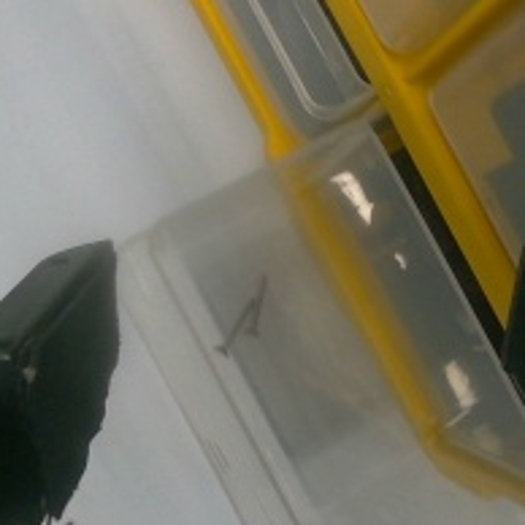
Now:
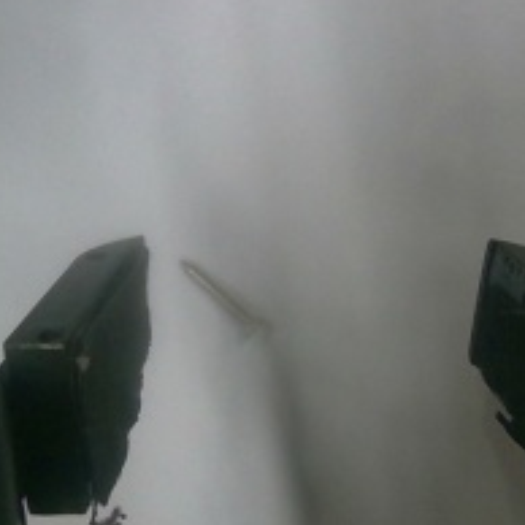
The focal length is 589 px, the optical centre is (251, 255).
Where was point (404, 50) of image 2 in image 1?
out of view
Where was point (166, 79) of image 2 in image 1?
out of view
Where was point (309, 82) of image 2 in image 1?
out of view
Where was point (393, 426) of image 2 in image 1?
out of view
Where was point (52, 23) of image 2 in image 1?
out of view
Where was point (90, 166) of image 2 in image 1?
out of view
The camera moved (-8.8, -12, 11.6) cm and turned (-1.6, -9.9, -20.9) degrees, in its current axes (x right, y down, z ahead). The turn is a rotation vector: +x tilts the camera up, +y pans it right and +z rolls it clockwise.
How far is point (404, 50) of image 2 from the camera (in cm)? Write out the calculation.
Same point in image 1: out of view, so can't triangulate
Depth by eye ≈ 14.2 cm
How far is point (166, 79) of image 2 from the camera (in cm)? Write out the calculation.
Same point in image 1: out of view, so can't triangulate
Depth by eye ≈ 14.2 cm
